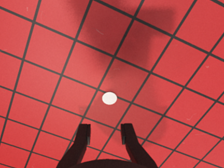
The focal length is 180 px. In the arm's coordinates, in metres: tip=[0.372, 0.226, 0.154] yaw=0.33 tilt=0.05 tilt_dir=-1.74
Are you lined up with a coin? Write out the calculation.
Coin: pixel (109, 97)
Going straight down, the gripper lands at: (106, 93)
Offset right in the picture ≈ 0.004 m
Offset up in the picture ≈ -0.006 m
Picture right, in the arm's axes = (cos(yaw), sin(yaw)) = (cos(0.33), sin(0.33)) = (0.946, 0.324)
Picture up, in the arm's axes = (-sin(yaw), cos(yaw)) = (-0.324, 0.946)
Move = offset right × picture right + offset up × picture up = 0.004 × (0.946, 0.324) + (-0.006) × (-0.324, 0.946) = (0.006, -0.004) m
New position = tip + move = (0.372, 0.226) + (0.006, -0.004) = (0.378, 0.222) m
Length of the move = √(0.006² + (-0.004)²) = 0.007 m
Lined up (within 0.02 m)? 0.007 < 0.02, so yes
